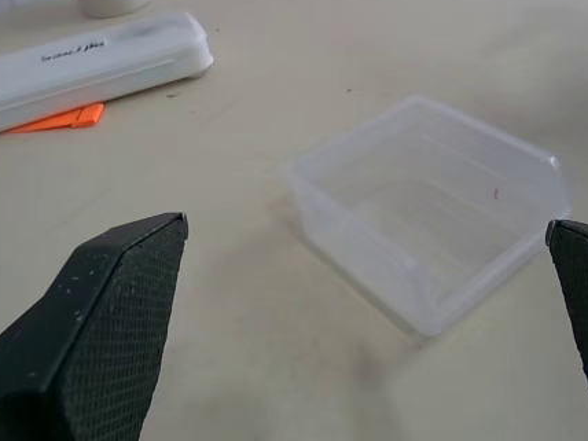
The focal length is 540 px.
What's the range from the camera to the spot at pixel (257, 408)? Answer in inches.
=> About 8.9 inches.
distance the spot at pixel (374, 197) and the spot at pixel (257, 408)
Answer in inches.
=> Estimated: 5.3 inches.
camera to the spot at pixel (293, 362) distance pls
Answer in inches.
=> Depth: 9.5 inches.
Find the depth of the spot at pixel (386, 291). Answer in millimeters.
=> Looks like 258 millimeters.
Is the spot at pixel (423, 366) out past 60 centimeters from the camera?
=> No
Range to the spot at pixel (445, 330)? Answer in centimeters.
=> Estimated at 23.8 centimeters.
